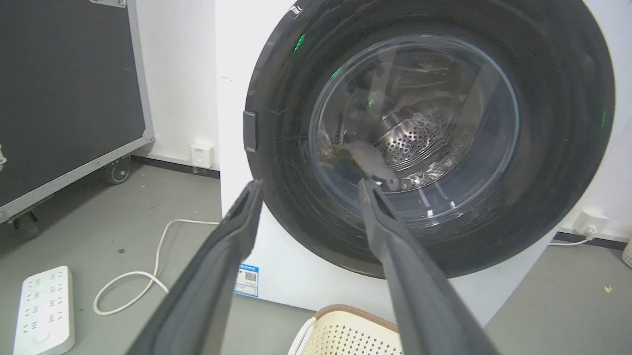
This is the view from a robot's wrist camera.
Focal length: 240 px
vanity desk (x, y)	Vanity desk not found
pixel of the door	[429, 138]
the black wheeled case at [64, 94] distance to camera	669 millimetres
